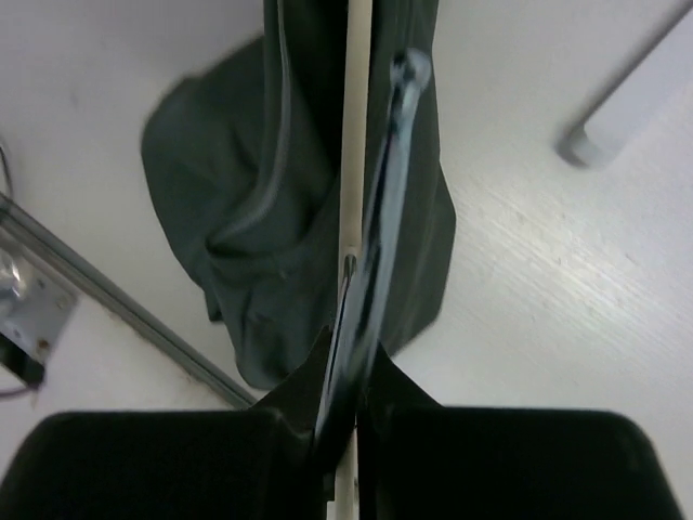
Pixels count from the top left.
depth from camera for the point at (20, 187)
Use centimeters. Close to 38.5 centimeters.
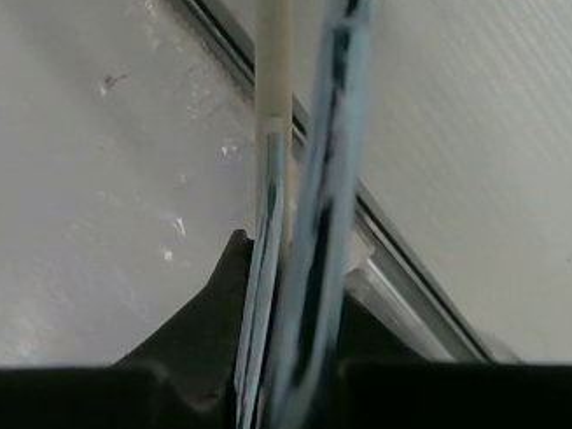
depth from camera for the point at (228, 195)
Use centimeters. Close to 28.5 centimeters.
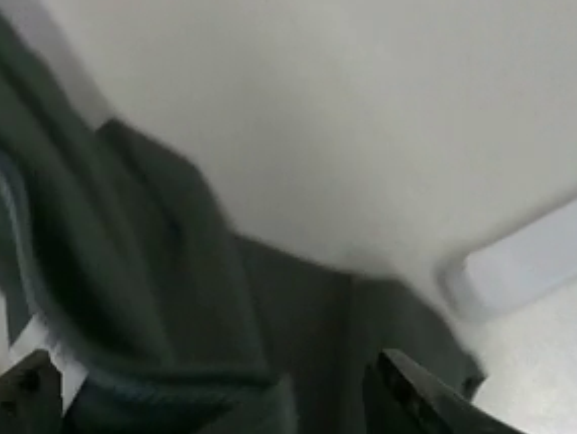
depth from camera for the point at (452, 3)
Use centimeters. Close to 40.6 centimeters.
